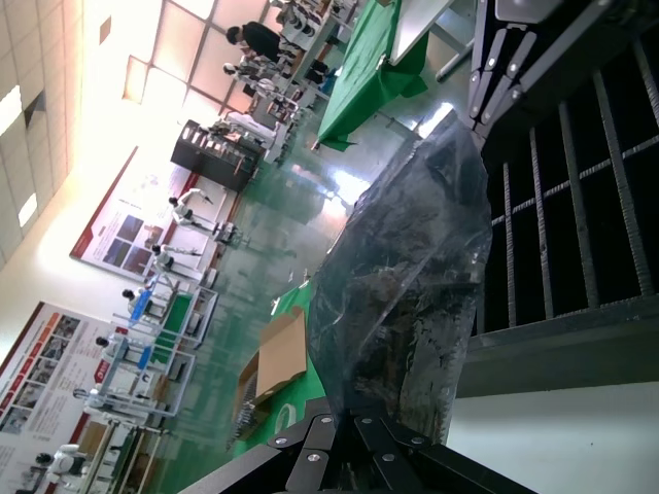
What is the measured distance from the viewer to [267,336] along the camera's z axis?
130.9cm

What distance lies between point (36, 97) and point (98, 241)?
8.424ft

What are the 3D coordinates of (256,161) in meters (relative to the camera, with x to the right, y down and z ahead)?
(-1.327, -1.596, 7.688)

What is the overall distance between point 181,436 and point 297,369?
4660 mm

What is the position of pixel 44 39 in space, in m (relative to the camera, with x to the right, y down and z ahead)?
(-3.484, -2.539, 4.937)

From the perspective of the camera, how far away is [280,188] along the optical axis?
5640mm

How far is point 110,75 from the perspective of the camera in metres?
6.871

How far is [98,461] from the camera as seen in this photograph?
17.213 ft

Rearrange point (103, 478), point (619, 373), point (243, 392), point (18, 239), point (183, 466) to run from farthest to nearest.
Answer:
point (18, 239) → point (103, 478) → point (183, 466) → point (243, 392) → point (619, 373)

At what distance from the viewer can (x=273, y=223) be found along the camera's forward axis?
5.210 metres

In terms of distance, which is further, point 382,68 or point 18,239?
point 18,239

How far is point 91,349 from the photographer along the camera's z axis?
21.361ft

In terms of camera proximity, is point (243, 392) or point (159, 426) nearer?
point (243, 392)

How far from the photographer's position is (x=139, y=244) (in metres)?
7.264

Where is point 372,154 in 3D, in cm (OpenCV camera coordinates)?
(35.9, -71.2, 319.7)

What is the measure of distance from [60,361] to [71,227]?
7.262ft

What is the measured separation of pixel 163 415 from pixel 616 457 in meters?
6.492

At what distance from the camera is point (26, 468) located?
5.768 metres

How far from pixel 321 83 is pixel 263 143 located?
5.780 feet

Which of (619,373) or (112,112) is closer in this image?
(619,373)

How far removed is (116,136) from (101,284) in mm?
2796

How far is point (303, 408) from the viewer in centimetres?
100.3

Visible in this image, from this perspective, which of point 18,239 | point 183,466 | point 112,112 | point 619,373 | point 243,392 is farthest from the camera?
point 112,112
